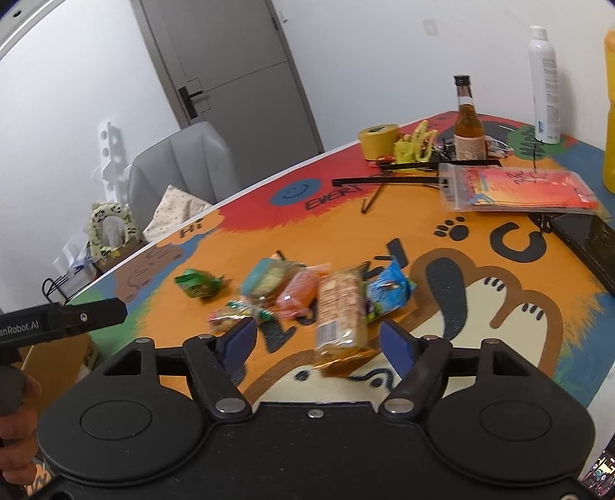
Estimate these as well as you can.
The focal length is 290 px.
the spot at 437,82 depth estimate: 28.6 in
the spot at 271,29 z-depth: 58.6 in
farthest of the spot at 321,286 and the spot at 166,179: the spot at 166,179
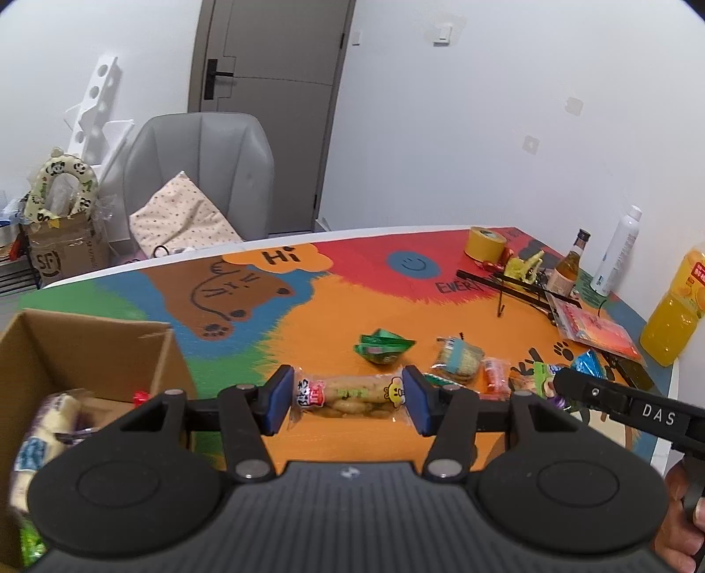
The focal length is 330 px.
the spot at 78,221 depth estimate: 44.1 in
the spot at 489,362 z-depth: 13.9 in
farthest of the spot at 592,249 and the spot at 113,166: the spot at 113,166
